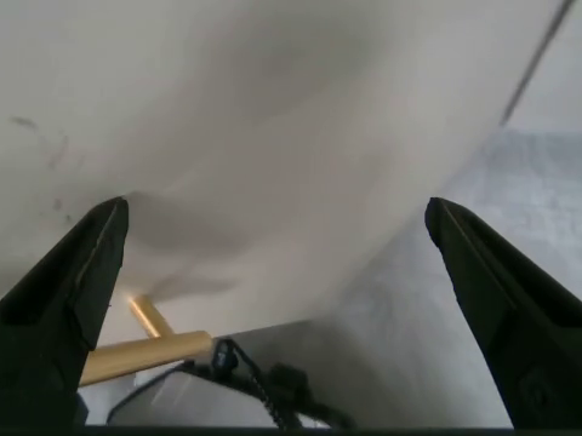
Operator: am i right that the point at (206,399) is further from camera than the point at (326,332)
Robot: no
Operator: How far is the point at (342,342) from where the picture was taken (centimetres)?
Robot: 71.3 centimeters
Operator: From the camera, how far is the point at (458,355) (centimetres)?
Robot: 65.7 centimeters
